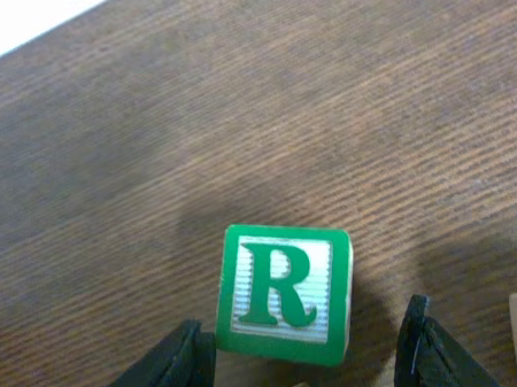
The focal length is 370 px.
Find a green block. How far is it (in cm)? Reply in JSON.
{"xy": [286, 264], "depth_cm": 9.2}
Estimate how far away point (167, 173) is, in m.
0.135
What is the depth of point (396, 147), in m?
0.121
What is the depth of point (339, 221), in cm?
11.9
